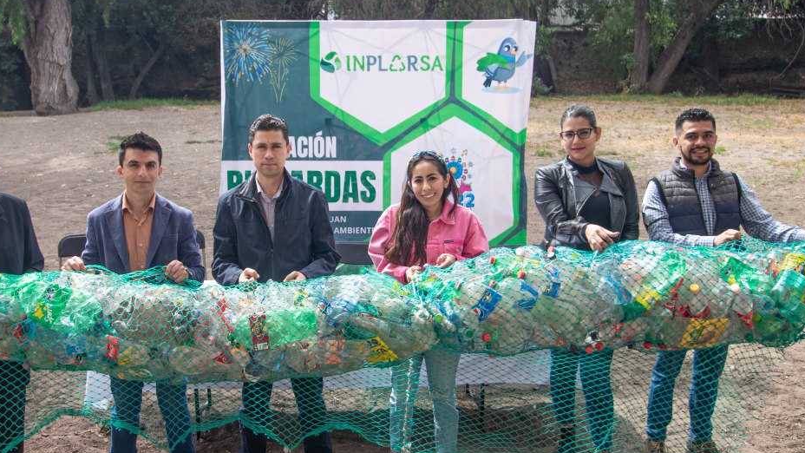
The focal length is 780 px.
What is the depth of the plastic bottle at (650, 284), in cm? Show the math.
Opposite edges: (684, 253), (624, 321)
Real size ≈ 35.6 cm
Apparent size = sqrt((684 - 624)^2 + (321 - 253)^2) = 91 px
Distance from the camera = focal length * real size / apparent size = 780 * 35.6 / 91 = 305.1 cm
